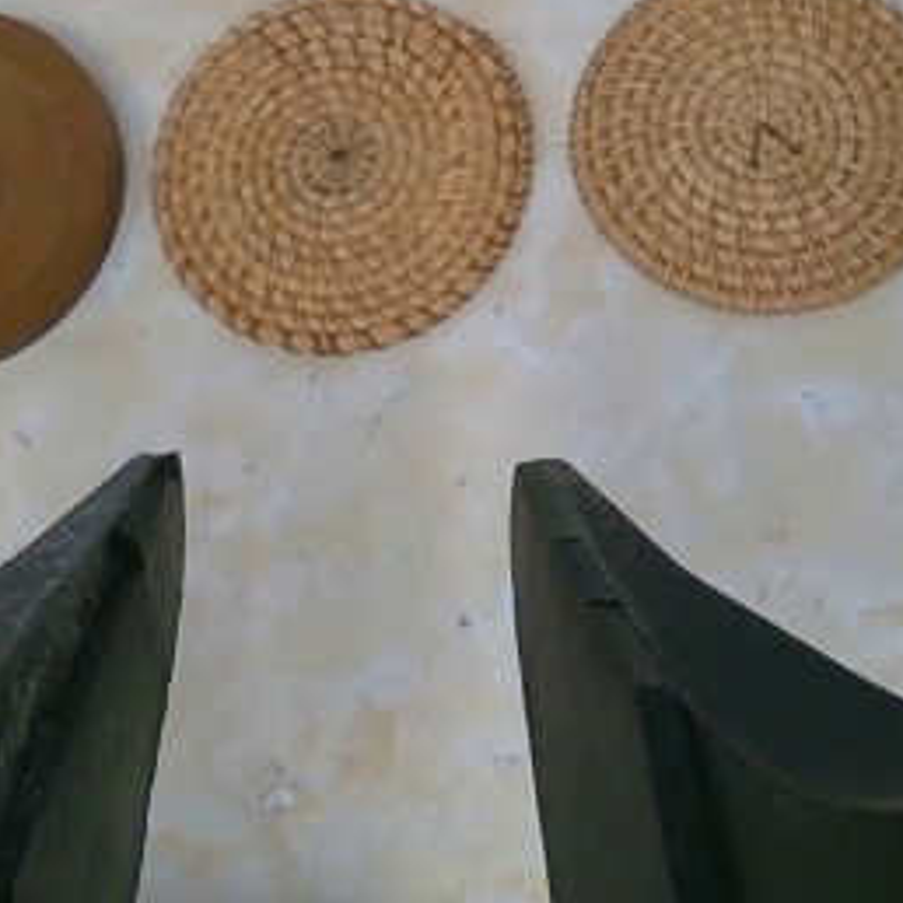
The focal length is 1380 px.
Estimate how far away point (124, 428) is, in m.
0.375
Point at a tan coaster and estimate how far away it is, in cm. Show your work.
Position in the image: (348, 141)
Opposite edges: (155, 171), (530, 171)
Apparent span = 530 − 155 = 375 px
Actual span ≈ 10.6 cm
Depth = focal length × actual span ÷ apparent span = 1380 × 10.6 ÷ 375 = 39.0 cm
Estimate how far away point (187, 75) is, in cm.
39.7
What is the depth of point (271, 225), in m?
0.379
